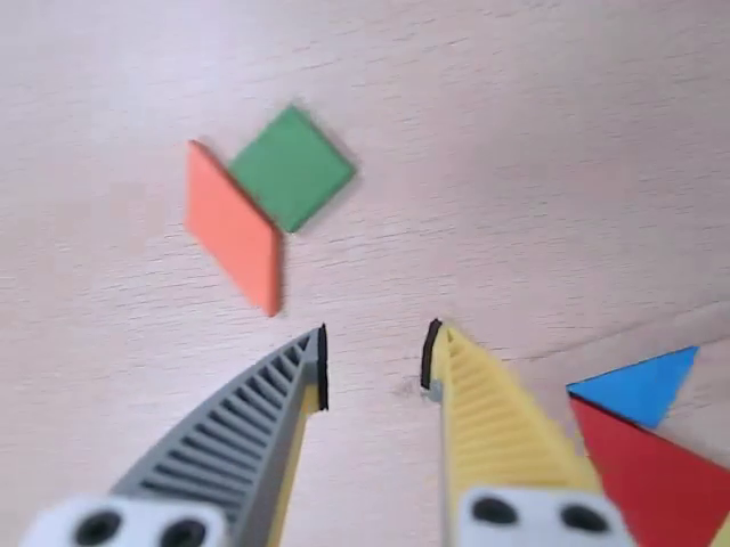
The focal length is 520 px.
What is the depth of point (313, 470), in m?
0.212
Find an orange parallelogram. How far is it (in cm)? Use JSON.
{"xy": [234, 226], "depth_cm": 20.3}
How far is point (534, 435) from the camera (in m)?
0.090
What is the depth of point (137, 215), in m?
0.215
